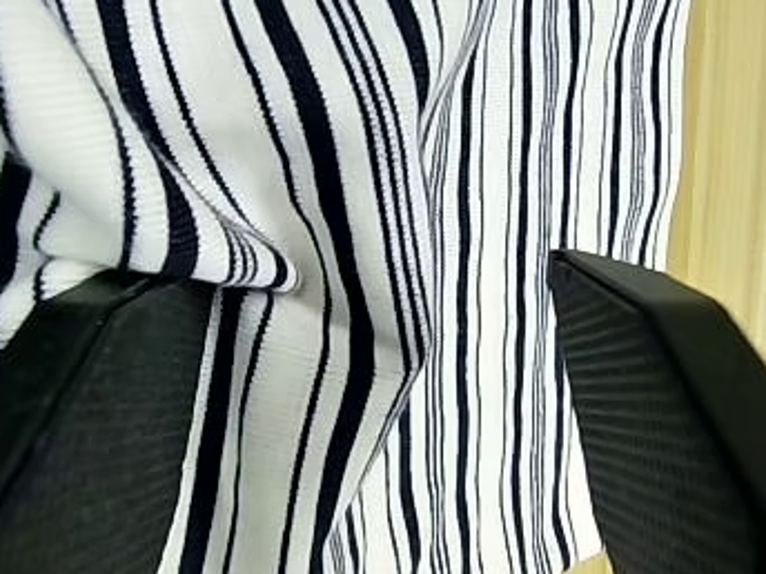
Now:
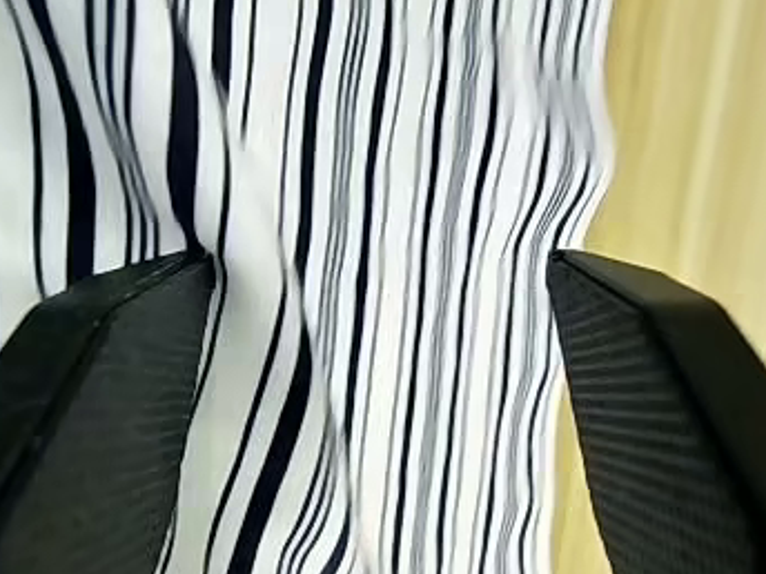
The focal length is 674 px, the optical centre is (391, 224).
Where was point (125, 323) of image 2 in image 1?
on the gripper
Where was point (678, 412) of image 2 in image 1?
on the gripper
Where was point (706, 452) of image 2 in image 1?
on the gripper
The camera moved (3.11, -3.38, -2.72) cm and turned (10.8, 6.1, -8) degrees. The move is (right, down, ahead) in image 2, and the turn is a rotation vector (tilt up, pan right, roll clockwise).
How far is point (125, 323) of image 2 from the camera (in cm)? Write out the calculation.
Match in image 1: it moves with the camera, so can't triangulate
Estimated depth ~ 7.0 cm
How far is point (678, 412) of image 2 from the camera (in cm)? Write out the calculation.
Match in image 1: it moves with the camera, so can't triangulate
Estimated depth ~ 6.1 cm
